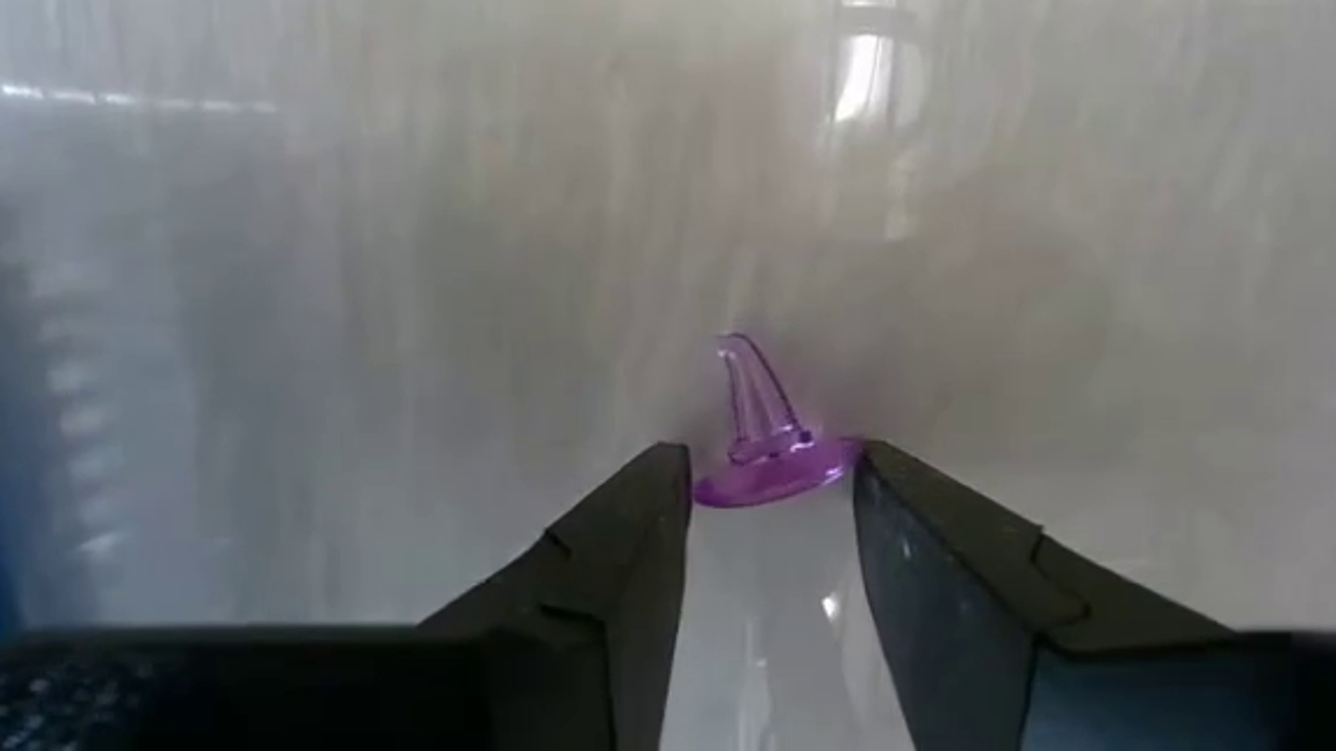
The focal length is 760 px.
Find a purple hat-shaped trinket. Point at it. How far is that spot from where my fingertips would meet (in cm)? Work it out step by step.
Where the fingertips would meet: pixel (771, 470), depth: about 11.0 cm
Purple hat-shaped trinket: pixel (784, 460), depth: about 10.4 cm
Ahead = object depth - fingertip depth = 10.4 - 11.0 = -0.6 cm
Right of the fingertips: about 0.1 cm
Down from the fingertips: about -0.2 cm
Straight-line distance = sqrt(ahead^2 + right^2 + down^2) = sqrt((-0.6)^2 + 0.1^2 + (-0.2)^2) = 0.6 cm
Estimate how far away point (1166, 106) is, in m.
0.095
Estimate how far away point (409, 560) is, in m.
0.109
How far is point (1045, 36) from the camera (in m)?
0.093
